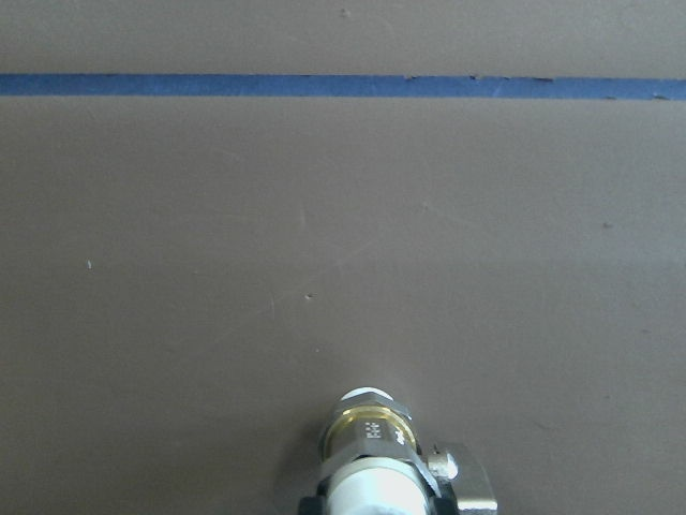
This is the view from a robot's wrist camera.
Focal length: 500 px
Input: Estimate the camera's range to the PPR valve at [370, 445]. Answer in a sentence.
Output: From the lens, the PPR valve at [370, 445] is about 16.5 cm away.
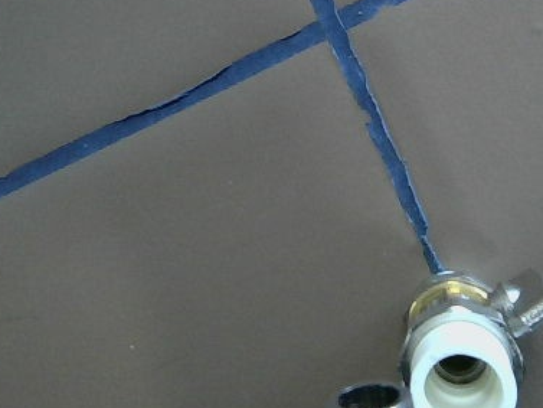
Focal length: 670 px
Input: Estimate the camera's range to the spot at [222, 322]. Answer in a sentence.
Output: From the lens, the spot at [222, 322] is about 32.9 cm away.
